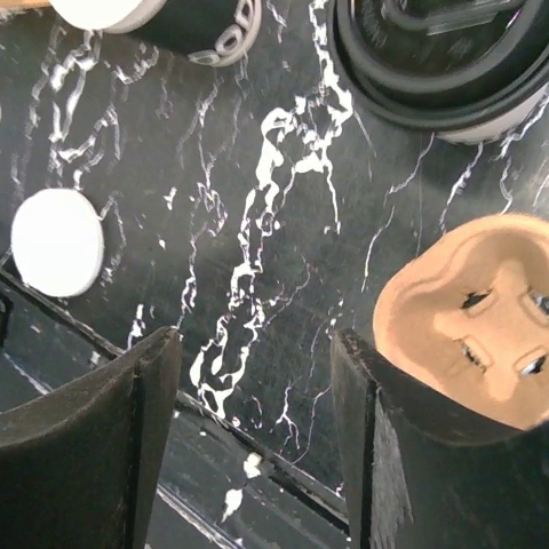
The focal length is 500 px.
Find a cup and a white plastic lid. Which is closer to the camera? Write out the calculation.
Cup: at (207, 29), depth ≈ 28.8 cm
White plastic lid: at (56, 228), depth ≈ 40.6 cm
Depths: 28.8 < 40.6
Closer to the camera: cup
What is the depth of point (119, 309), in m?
0.402
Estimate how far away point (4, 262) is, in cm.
46.9
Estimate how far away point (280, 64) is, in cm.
32.1
